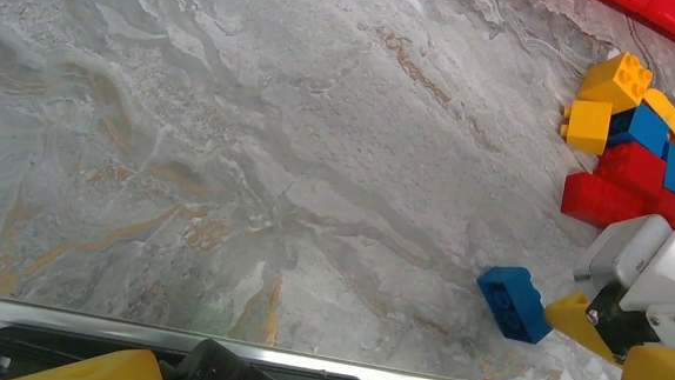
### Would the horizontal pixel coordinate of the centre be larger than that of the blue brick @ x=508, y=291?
no

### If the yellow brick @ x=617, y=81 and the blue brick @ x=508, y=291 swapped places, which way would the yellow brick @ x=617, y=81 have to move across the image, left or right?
left

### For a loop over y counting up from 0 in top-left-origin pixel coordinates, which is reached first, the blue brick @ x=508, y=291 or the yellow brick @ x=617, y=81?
the yellow brick

